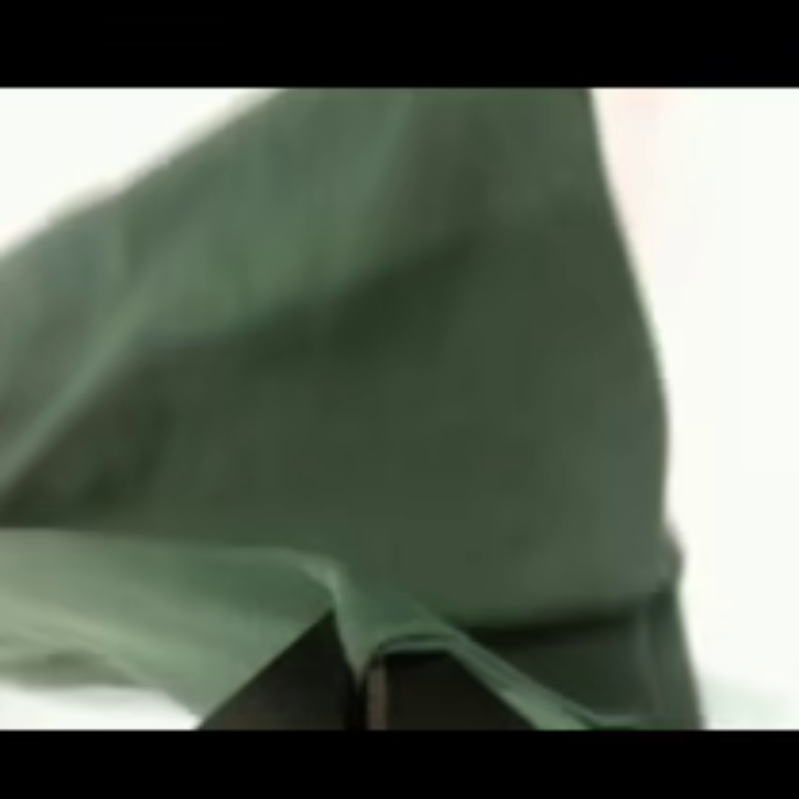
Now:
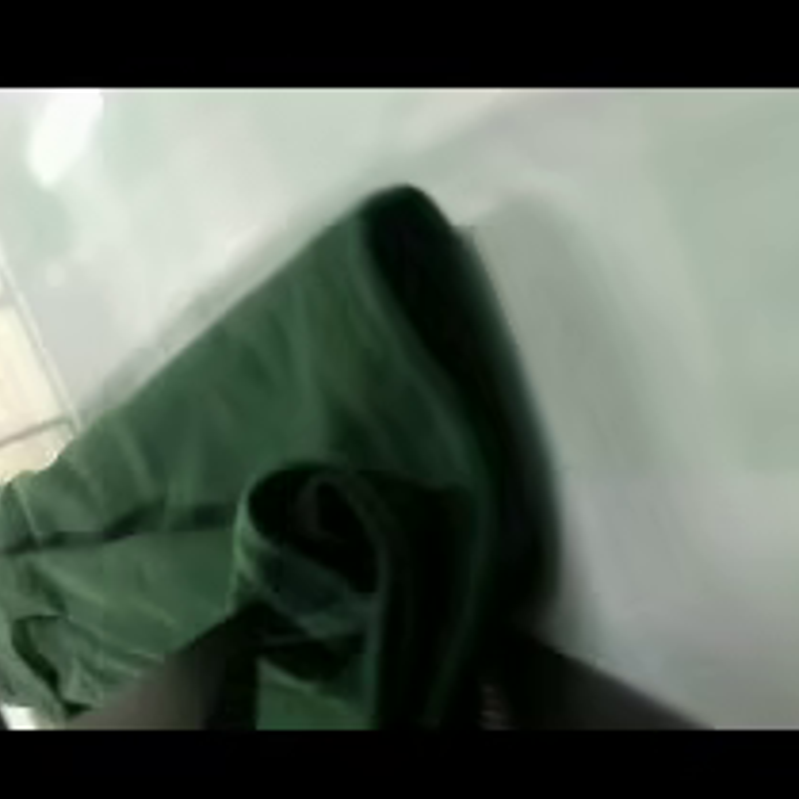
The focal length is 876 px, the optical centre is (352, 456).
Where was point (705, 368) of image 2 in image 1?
out of view
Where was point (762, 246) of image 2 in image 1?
out of view
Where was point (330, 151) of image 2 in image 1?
out of view
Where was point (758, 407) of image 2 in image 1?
out of view
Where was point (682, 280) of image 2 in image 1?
out of view
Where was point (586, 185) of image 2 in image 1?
out of view
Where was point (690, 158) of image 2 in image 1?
out of view
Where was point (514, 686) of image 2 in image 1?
on the gripper
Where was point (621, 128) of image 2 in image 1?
out of view
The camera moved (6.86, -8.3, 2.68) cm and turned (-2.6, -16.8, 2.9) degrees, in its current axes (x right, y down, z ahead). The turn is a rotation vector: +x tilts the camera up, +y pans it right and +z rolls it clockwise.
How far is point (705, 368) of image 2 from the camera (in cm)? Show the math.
Same point in image 1: out of view, so can't triangulate
Estimated depth ≈ 11.5 cm
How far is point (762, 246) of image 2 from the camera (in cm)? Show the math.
Same point in image 1: out of view, so can't triangulate
Estimated depth ≈ 10.2 cm
